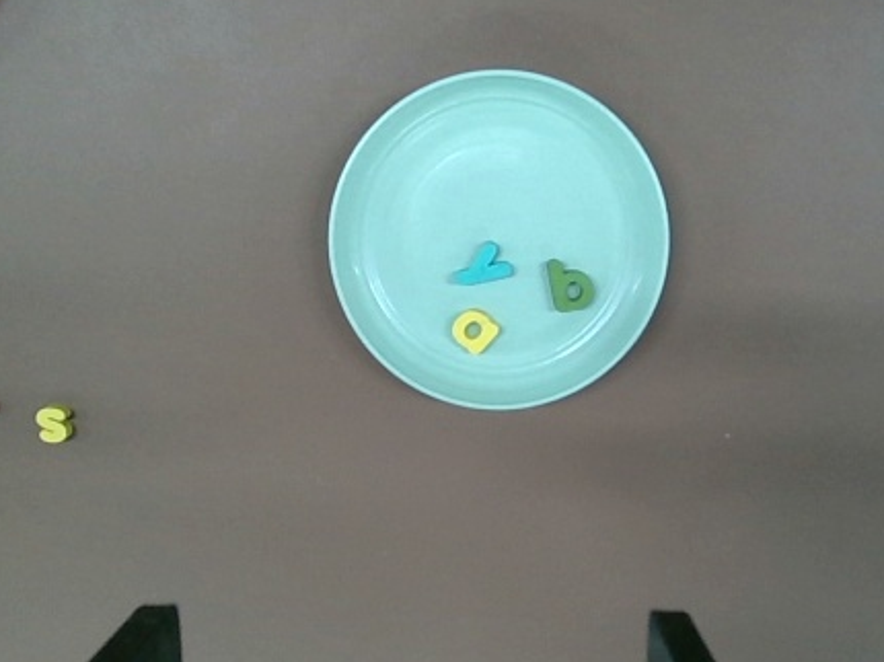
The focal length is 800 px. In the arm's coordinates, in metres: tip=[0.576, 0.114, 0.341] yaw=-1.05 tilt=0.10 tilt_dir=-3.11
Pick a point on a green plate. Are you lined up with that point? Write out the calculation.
Green plate: at (498, 130)
Where the gripper would land: (477, 323)
Offset right in the image ~ 0.013 m
Offset up in the image ~ 0.116 m
Image right, in the arm's axes = (cos(yaw), sin(yaw)) = (cos(-1.05), sin(-1.05)) = (0.498, -0.867)
Image up, in the arm's axes = (-sin(yaw), cos(yaw)) = (0.867, 0.498)
Move = offset right * image right + offset up * image up = 0.013 * (0.498, -0.867) + 0.116 * (0.867, 0.498) = (0.107, 0.046) m
Target = tip + move = (0.576, 0.114) + (0.107, 0.046) = (0.683, 0.160) m
Distance to move = sqrt(0.107**2 + 0.046**2) = 0.116 m
Lined up (within 0.02 m)? 0.116 >= 0.02, so no
